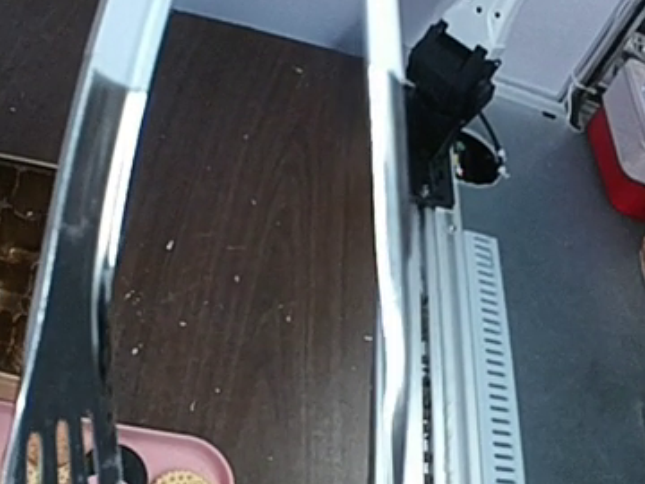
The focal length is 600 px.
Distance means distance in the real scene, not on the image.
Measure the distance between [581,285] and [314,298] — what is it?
0.974 feet

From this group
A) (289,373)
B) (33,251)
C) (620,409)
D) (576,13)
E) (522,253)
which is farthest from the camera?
(576,13)

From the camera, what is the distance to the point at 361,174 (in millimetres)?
621

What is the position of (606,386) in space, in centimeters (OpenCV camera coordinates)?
(27.1, 14.0, 52.4)

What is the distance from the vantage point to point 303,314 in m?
0.50

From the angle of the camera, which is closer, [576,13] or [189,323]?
[189,323]

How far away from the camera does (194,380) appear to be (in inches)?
17.08

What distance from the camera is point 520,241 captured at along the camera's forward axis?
62.0 centimetres

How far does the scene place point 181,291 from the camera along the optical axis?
47.9cm

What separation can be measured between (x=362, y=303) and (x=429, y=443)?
0.13m

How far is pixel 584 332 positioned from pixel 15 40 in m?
0.70

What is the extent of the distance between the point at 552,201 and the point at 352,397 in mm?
374

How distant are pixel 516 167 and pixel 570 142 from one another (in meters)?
0.14

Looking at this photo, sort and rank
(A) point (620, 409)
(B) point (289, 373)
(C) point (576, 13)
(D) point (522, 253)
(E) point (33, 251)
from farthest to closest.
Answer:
(C) point (576, 13)
(D) point (522, 253)
(A) point (620, 409)
(B) point (289, 373)
(E) point (33, 251)

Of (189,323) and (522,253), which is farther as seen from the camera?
(522,253)

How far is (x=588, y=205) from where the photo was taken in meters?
0.70

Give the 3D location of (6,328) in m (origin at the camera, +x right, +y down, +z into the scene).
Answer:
(-0.213, 0.057, 0.367)

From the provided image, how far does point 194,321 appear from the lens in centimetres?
46.5

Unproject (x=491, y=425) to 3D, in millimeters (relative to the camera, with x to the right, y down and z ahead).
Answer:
(138, 153, 470)

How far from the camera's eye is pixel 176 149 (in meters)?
0.57

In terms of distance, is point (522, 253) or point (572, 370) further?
point (522, 253)

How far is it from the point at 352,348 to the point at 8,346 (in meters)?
0.27

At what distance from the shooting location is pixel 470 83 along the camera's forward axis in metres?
0.55
